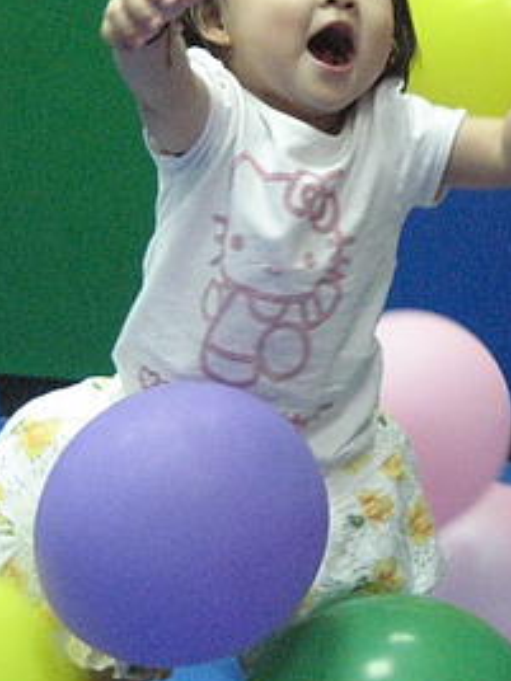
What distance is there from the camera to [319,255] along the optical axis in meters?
1.28

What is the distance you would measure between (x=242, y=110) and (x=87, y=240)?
1298 millimetres

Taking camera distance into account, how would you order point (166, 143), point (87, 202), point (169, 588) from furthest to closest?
1. point (87, 202)
2. point (166, 143)
3. point (169, 588)

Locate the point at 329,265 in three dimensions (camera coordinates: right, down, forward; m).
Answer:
(0.05, -0.05, 1.28)

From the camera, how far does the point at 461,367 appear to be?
162 centimetres

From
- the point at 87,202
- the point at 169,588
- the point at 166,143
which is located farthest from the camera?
the point at 87,202

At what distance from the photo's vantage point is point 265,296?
1.27 meters

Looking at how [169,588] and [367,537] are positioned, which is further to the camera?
[367,537]

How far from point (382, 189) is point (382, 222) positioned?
0.02 metres

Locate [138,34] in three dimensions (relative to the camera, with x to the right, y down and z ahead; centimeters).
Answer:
(-7, -18, 111)

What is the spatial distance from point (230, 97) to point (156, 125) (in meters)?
0.06

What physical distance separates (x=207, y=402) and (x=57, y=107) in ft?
4.99

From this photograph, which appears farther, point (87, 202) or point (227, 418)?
point (87, 202)

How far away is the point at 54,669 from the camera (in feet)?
3.67

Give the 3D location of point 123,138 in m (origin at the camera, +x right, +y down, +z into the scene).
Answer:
(-0.18, -0.28, 2.53)

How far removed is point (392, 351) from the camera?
5.37 ft

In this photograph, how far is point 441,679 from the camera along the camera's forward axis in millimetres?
1082

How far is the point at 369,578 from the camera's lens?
1269 millimetres

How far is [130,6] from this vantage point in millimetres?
1097

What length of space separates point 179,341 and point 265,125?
6.4 inches

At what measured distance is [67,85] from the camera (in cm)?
253

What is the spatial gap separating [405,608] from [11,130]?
154cm
